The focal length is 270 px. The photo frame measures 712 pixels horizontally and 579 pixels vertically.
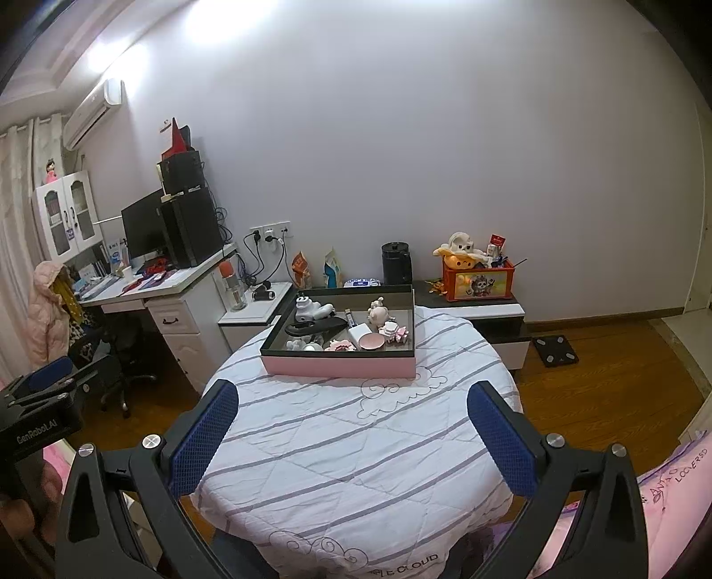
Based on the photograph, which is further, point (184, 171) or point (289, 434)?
point (184, 171)

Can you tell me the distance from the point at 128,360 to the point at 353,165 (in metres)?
1.773

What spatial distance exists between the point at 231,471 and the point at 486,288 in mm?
1199

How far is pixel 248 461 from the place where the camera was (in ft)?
1.117

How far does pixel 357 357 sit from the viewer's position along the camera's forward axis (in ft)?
1.480

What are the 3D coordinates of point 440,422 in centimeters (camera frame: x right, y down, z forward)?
(13.1, 17.1, 36.0)

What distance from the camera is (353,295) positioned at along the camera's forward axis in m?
0.659

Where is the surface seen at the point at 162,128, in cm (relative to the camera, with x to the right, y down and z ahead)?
(-97.3, -91.2, 94.5)

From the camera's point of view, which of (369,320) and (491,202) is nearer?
(369,320)

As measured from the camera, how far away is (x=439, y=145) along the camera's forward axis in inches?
42.59

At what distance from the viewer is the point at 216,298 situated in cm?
130.6

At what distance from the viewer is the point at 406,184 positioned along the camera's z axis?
120.8 centimetres

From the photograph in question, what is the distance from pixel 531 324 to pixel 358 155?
141.0 cm

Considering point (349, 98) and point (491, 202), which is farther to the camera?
point (491, 202)

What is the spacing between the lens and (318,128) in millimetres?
1119

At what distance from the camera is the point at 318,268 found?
1.505 meters

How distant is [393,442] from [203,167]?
1540 mm
